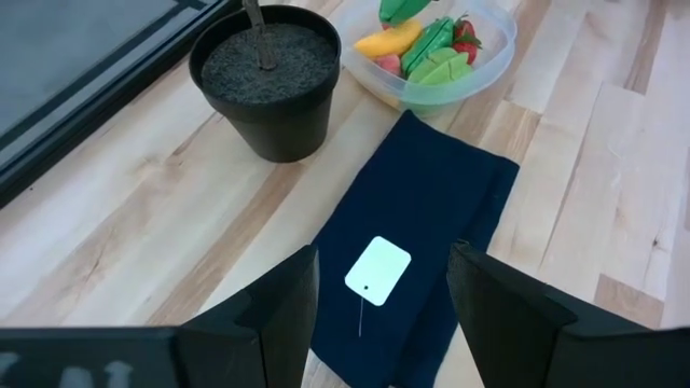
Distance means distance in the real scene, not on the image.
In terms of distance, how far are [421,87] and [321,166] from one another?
121mm

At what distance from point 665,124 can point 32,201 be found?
63.3 centimetres

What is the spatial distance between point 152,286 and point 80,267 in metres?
0.070

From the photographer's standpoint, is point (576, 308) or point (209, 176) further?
point (209, 176)

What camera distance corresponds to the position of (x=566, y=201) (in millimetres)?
314

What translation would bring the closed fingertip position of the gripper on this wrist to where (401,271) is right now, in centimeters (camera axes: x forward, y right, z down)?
(16.6, 3.2, 3.9)

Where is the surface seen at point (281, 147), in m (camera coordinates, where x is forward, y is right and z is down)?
(0.312, -0.059, -0.045)

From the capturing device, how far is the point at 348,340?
0.243m

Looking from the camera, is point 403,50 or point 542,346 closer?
point 542,346

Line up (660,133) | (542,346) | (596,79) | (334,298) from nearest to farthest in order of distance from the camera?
(542,346) < (334,298) < (660,133) < (596,79)

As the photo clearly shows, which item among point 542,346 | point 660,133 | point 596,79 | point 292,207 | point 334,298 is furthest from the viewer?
point 596,79

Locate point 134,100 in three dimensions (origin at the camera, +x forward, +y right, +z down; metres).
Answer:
(0.394, -0.244, -0.111)

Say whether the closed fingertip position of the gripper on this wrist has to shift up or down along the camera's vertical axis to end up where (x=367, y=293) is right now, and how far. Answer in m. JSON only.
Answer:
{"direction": "down", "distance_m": 0.054}

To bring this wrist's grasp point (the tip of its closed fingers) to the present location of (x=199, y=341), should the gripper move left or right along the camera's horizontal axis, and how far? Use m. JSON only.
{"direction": "left", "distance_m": 0.027}

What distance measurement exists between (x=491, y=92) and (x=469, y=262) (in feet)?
1.138

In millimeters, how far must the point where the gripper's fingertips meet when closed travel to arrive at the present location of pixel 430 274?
178

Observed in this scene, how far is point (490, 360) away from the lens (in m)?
0.080

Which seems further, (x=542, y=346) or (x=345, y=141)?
(x=345, y=141)

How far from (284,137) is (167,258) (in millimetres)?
144

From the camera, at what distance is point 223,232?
0.309 meters

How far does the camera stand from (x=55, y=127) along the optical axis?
35.3 cm

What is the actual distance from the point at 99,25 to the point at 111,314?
6.272ft

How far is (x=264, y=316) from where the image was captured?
0.063 meters

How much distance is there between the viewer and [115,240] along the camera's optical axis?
30.9cm

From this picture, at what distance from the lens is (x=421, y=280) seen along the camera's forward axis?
0.889 feet

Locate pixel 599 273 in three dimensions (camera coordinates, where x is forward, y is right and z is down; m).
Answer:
(0.280, 0.204, 0.061)

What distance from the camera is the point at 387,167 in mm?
322
